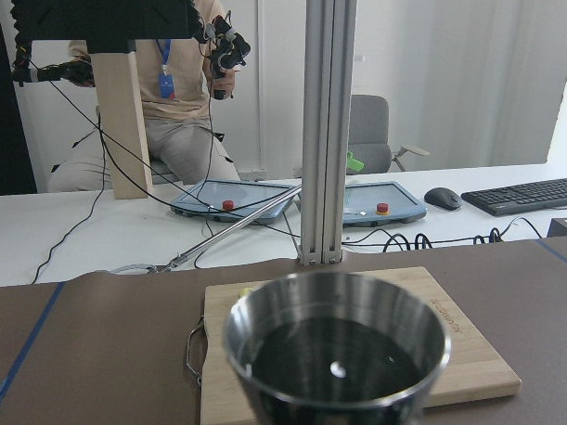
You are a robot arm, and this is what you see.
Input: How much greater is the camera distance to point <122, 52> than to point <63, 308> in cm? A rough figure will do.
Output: 50
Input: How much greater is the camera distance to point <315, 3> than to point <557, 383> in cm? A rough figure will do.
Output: 8
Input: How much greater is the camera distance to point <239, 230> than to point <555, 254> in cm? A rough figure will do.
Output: 33
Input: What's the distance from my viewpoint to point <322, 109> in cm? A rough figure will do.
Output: 59
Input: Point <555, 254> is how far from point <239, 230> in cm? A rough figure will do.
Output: 65
